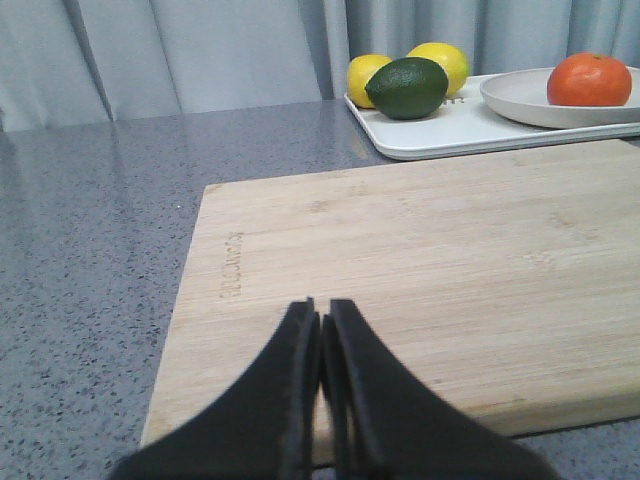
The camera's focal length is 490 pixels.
Does point column 182, row 444 appear closer to the camera than point column 222, row 233 in this picture? Answer yes or no. yes
What depth does the camera see point column 253, row 105 at? In cm, please. A rough figure will do. 66
Guess how far point column 502, row 116 is from the lens. In cm, please. A rough figure will do. 52
What's the camera's distance to point column 598, row 284? In cm, please. A rough figure will do. 22
Depth reading at point column 260, row 298? In cm, please. A rough figure will do. 23
How far off is point column 183, row 401 from whoever took this picture? In cm, please. A rough figure will do. 18
What is the distance between point column 598, row 284 and point column 222, row 233, measured point to point? In cm, please. A rough figure will do. 20
